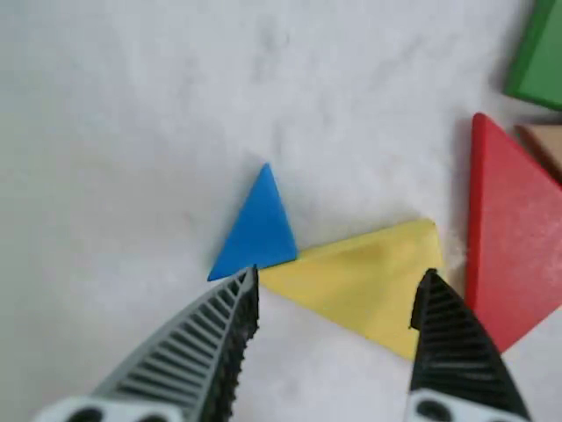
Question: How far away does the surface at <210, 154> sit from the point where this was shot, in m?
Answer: 0.136 meters

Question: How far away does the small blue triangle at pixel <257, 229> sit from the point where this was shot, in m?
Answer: 0.136 meters

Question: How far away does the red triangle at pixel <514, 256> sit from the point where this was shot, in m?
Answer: 0.132 meters

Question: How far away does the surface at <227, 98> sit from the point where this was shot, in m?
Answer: 0.130 meters

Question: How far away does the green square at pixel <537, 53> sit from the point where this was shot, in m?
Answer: 0.114 meters

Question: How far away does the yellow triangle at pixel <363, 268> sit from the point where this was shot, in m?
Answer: 0.138 meters

